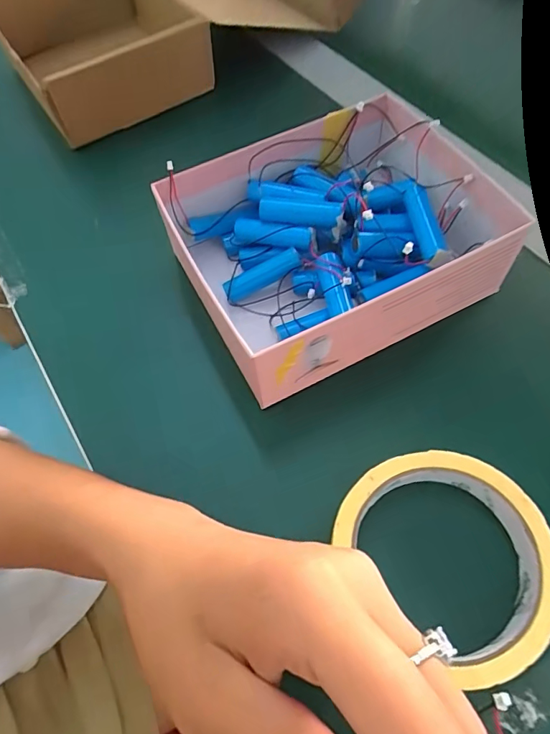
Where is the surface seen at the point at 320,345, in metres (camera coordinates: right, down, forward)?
(0.022, -0.011, 0.231)

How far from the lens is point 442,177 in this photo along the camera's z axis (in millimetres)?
273

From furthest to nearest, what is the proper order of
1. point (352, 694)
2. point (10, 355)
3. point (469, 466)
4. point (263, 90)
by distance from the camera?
point (10, 355) → point (263, 90) → point (469, 466) → point (352, 694)

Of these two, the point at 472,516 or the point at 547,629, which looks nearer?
the point at 547,629

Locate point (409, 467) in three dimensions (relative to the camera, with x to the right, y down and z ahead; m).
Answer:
(0.064, 0.048, 0.223)

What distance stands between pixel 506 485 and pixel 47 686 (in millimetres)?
319

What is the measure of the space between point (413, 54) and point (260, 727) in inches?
22.70

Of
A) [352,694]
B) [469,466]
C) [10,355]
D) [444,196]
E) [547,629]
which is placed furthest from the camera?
[10,355]

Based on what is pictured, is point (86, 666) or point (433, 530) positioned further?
point (86, 666)

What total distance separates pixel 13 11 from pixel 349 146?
34.4cm

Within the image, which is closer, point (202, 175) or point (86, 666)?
point (202, 175)

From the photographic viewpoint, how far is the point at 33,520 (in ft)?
0.621

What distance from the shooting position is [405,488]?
0.785ft

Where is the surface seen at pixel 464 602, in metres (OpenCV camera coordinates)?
(0.093, 0.116, 0.231)

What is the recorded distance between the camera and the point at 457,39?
485 mm

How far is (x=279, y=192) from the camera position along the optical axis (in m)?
0.290

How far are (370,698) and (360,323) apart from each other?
0.163 metres

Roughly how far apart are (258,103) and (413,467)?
364 millimetres

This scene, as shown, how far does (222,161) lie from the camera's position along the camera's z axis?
11.14 inches

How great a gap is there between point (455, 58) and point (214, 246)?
0.390 metres

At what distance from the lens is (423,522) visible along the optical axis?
0.240 m

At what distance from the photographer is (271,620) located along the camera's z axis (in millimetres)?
114

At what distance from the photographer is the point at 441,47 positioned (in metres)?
0.489
